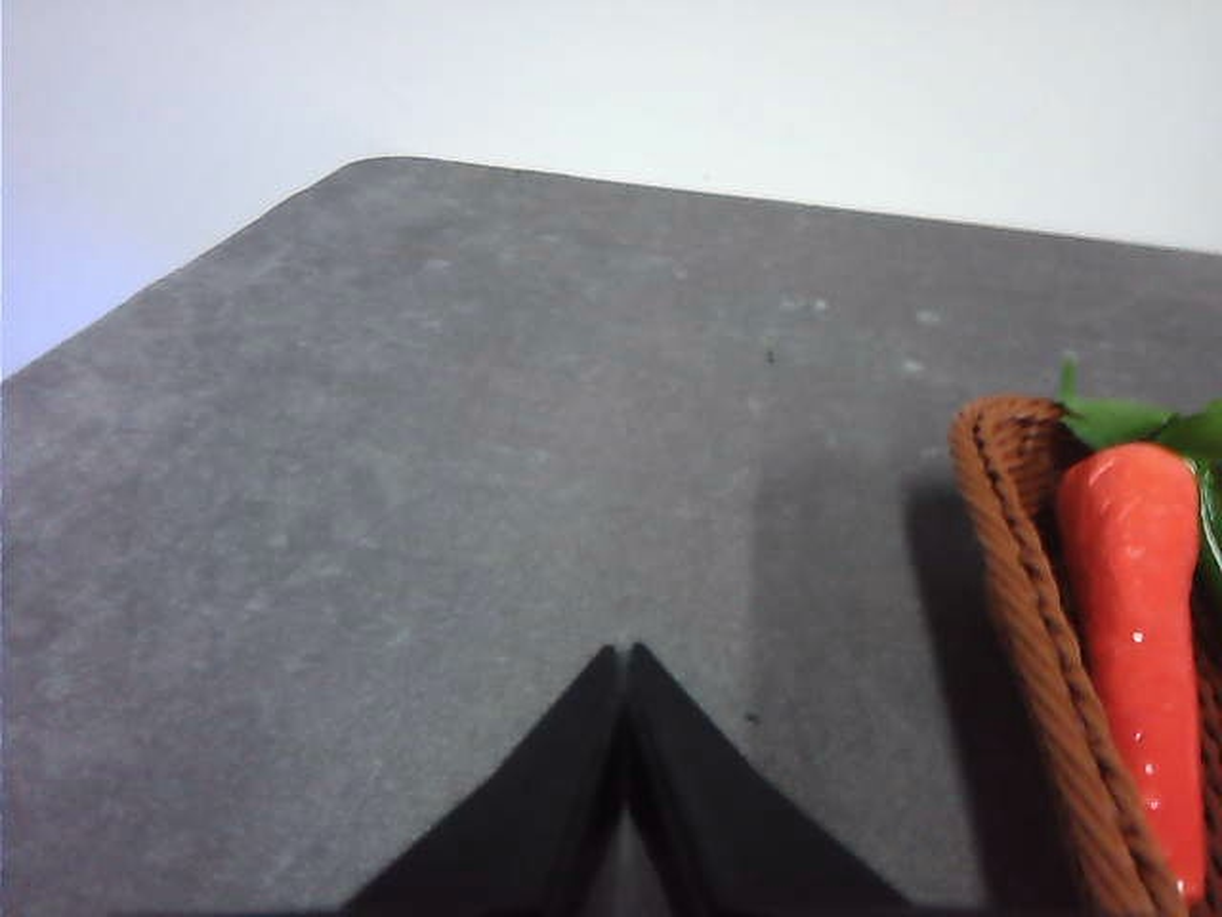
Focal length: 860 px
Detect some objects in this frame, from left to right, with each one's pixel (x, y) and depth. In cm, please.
1. brown wicker basket: [1011, 453]; 31.0 cm
2. green leafy vegetable: [1098, 423]; 30.6 cm
3. red chili pepper: [1127, 512]; 27.0 cm

